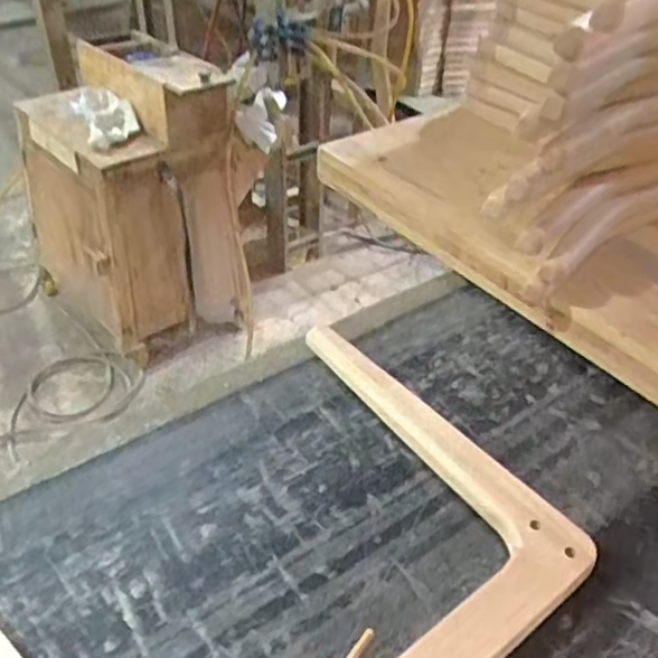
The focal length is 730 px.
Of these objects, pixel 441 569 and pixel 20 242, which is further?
pixel 20 242

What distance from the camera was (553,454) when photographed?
81.1 centimetres

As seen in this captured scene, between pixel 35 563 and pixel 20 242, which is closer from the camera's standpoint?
pixel 35 563

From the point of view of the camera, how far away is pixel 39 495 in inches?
29.47

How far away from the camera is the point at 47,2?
2217mm

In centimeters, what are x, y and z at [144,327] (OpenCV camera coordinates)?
(-45.0, -0.4, 179.9)

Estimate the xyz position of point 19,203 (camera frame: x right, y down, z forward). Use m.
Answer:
(-0.949, -0.386, 2.270)

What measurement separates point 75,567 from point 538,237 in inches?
23.49

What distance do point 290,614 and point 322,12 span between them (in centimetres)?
132.3

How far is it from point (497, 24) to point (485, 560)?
0.82 metres

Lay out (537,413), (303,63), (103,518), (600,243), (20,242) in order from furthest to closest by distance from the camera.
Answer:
(20,242)
(303,63)
(600,243)
(537,413)
(103,518)

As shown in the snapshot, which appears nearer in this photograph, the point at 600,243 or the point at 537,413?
the point at 537,413

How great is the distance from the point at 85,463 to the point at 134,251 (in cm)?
96.3

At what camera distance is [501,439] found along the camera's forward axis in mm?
826

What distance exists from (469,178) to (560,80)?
1.264 feet

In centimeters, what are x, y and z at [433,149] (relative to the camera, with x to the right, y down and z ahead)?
(16.8, -28.7, 117.6)

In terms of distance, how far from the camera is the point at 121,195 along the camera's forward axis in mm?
1581

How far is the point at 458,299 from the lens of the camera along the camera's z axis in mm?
1017

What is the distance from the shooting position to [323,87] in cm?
183.0

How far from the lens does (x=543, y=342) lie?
94.8 cm

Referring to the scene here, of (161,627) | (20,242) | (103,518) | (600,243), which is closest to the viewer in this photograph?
(161,627)

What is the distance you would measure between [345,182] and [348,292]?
1.01m

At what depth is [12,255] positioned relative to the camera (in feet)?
7.22
